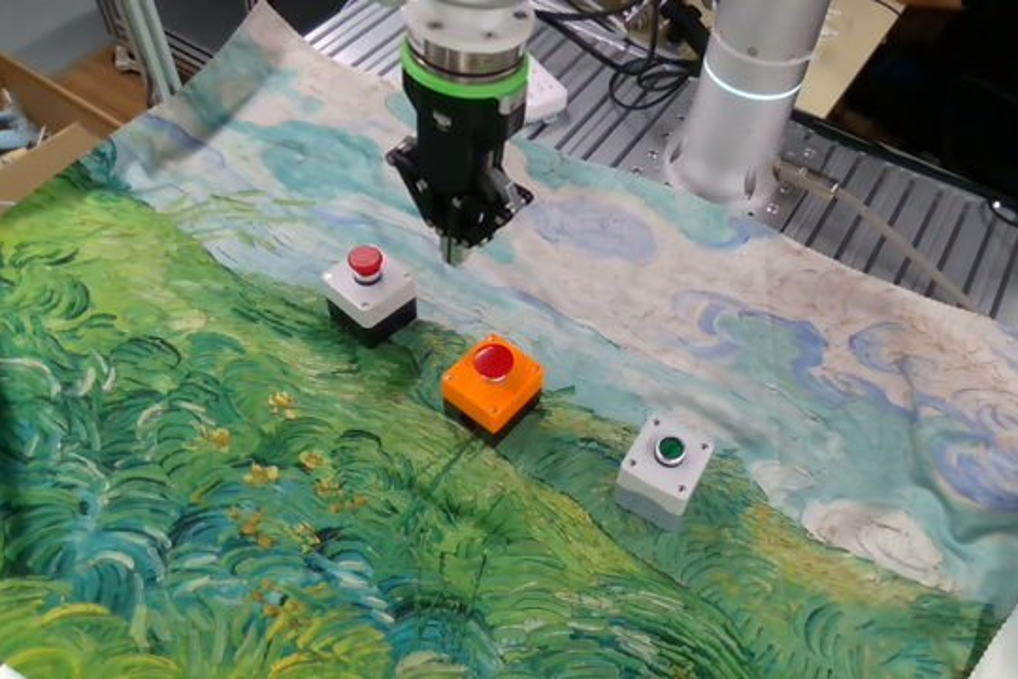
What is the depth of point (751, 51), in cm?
97.5
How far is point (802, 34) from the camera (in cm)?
95.7
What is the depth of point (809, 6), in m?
0.93
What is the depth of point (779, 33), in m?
0.95
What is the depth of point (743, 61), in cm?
98.8
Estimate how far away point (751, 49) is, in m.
0.97
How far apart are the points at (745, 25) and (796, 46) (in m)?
0.06
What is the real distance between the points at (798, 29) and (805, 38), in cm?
2.1
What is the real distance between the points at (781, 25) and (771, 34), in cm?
1.5
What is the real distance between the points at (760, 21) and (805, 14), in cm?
4.9
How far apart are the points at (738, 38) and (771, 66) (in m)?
0.05
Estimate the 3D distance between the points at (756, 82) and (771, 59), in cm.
3.4
